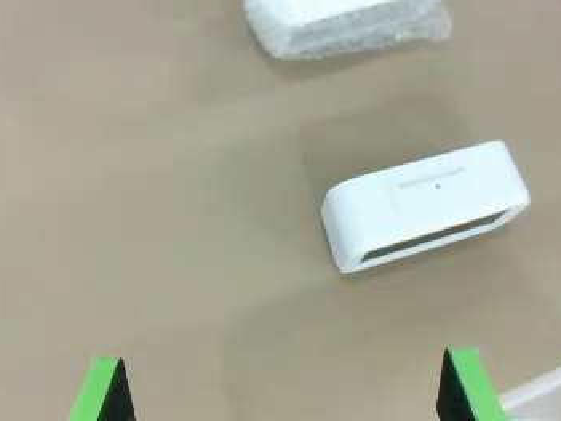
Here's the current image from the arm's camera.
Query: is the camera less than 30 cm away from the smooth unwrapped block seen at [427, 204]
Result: no
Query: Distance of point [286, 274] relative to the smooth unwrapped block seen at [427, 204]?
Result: 11.6 cm
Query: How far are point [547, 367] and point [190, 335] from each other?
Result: 27.0 cm
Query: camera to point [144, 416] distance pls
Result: 38.5 cm
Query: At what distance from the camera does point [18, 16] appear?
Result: 47.2 cm
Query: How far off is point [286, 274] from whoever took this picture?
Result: 41.8 cm
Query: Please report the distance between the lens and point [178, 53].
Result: 46.5 cm
